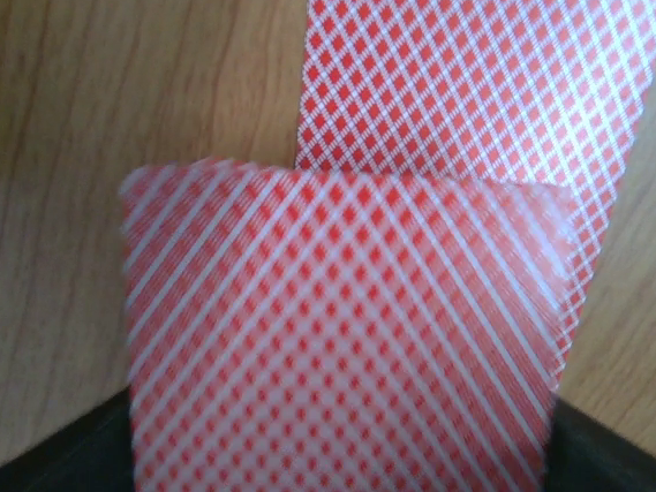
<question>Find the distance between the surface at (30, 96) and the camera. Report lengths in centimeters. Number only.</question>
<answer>8.3</answer>
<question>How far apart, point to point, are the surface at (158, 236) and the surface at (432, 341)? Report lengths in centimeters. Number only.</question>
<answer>4.2</answer>
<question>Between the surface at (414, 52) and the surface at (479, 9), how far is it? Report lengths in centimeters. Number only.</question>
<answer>1.3</answer>
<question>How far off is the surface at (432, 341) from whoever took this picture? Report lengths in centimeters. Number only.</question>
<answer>6.1</answer>
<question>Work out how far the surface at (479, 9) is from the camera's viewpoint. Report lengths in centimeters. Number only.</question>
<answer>7.8</answer>
